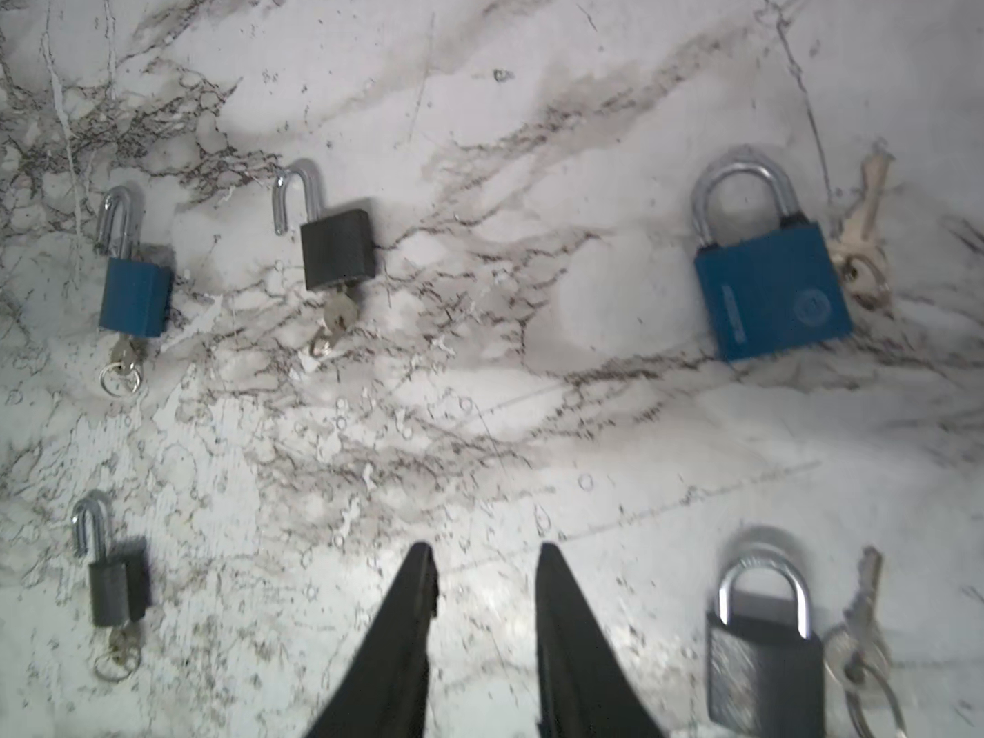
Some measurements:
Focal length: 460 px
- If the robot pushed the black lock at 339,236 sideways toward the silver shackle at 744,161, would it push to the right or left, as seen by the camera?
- Right.
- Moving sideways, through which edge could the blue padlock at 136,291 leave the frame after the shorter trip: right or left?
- Left.
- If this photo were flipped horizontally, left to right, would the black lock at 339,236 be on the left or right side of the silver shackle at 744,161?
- Right.
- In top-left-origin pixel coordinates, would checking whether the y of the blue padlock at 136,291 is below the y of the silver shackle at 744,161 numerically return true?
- No.
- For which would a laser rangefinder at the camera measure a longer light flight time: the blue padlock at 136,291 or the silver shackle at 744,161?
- The blue padlock.
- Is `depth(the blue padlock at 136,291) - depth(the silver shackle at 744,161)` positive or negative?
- Positive.
